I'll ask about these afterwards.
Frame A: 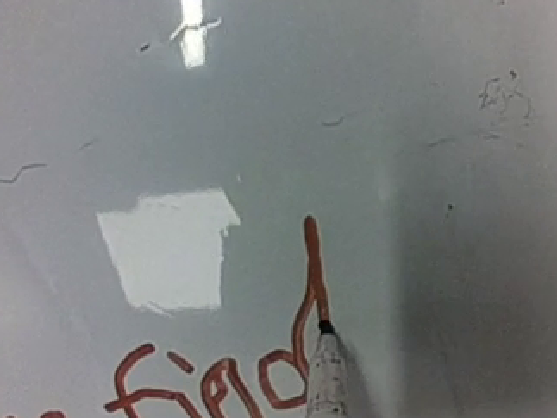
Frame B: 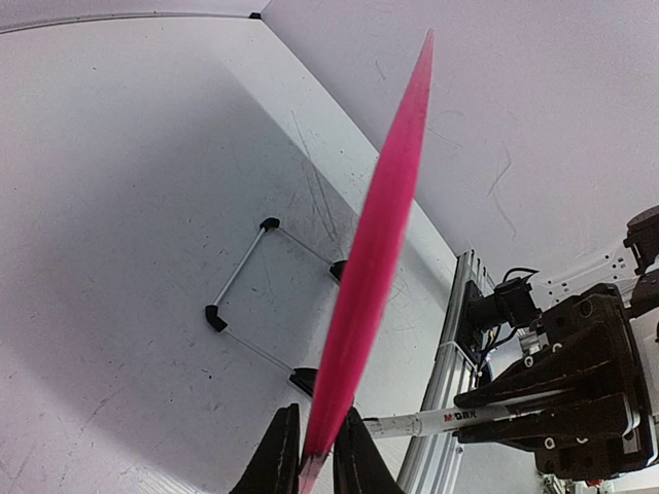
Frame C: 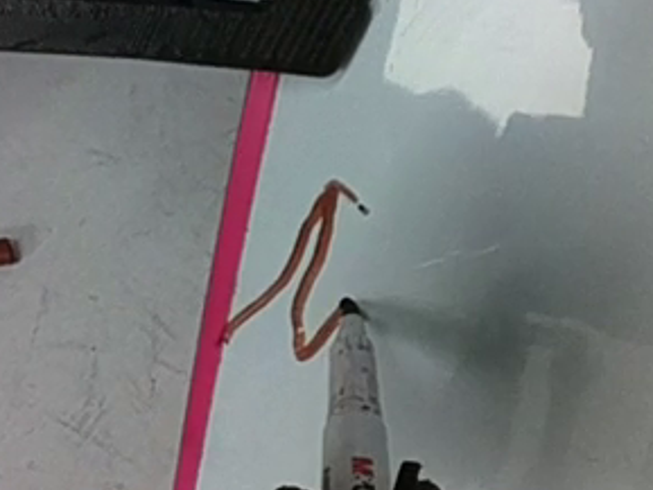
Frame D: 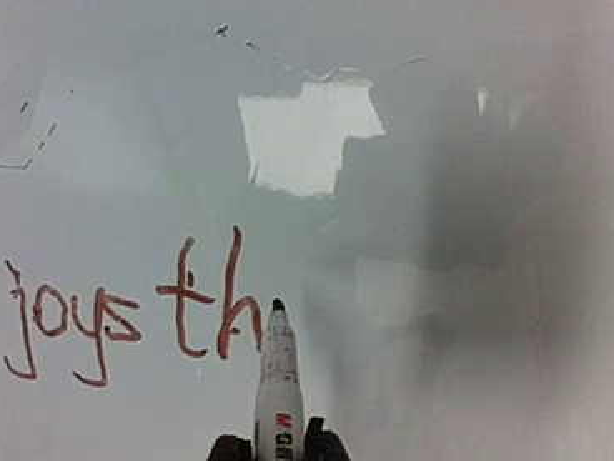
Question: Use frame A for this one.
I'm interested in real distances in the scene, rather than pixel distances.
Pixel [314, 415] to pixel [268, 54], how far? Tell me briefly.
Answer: About 3.0 inches, straight-line.

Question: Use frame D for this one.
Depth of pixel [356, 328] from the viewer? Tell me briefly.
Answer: Roughly 6.8 inches.

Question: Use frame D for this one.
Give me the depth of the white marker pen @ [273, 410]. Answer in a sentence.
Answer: It's 3.9 inches away.

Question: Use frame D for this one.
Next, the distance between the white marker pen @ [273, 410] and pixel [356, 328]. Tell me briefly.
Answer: ~3.0 inches

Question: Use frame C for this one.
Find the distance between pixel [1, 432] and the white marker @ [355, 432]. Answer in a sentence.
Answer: I get 9.5 inches.

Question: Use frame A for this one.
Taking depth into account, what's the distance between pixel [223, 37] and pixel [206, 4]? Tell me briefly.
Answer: 0.3 inches or so.

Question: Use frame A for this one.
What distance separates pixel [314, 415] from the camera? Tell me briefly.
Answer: Approximately 4.5 inches.

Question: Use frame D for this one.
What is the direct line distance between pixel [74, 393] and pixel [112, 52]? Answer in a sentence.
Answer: It's about 5.3 inches.

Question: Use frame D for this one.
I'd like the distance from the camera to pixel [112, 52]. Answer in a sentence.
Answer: It's roughly 6.4 inches from the lens.

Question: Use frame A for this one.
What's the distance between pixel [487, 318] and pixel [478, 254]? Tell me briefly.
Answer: ~0.7 inches

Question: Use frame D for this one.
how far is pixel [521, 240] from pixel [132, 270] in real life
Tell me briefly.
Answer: About 4.8 inches.

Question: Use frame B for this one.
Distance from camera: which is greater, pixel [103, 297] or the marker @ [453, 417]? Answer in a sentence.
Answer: I'd go with pixel [103, 297].

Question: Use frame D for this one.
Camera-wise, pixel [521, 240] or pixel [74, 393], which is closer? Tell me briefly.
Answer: Looks like pixel [521, 240].

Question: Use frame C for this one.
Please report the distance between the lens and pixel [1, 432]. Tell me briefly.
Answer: Estimated at 11.8 inches.

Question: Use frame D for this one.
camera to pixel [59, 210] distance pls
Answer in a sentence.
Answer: It's roughly 7.2 inches from the lens.

